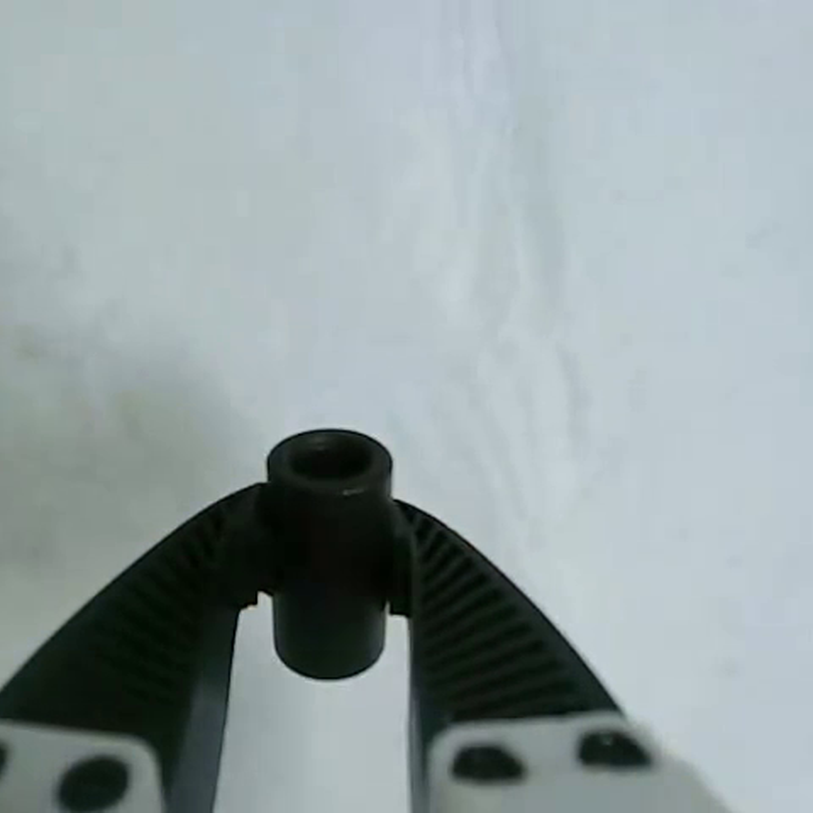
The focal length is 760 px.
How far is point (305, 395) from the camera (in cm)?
18.3
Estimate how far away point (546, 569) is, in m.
0.181
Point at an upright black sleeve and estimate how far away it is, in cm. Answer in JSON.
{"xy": [331, 542], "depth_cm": 12.1}
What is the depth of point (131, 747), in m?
0.075
